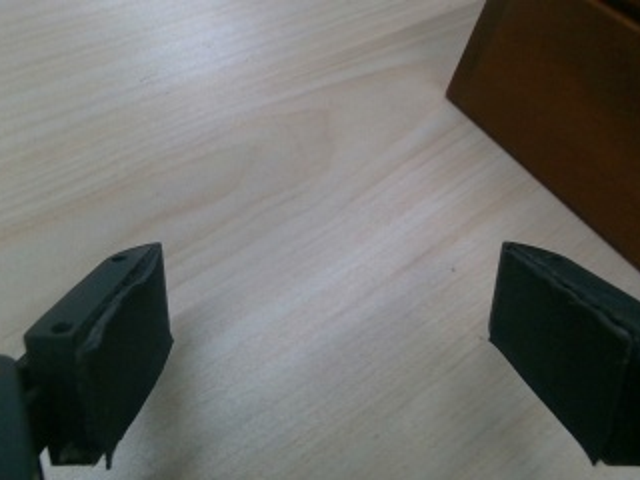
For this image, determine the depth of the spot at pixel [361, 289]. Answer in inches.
Depth: 4.9 in.
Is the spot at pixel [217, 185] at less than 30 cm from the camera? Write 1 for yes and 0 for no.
1
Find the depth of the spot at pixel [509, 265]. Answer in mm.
92 mm.
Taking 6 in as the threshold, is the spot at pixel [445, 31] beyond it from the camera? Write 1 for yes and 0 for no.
1
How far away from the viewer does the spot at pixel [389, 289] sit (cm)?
It's about 12.6 cm away.
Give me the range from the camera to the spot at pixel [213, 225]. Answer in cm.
About 12.9 cm from the camera.
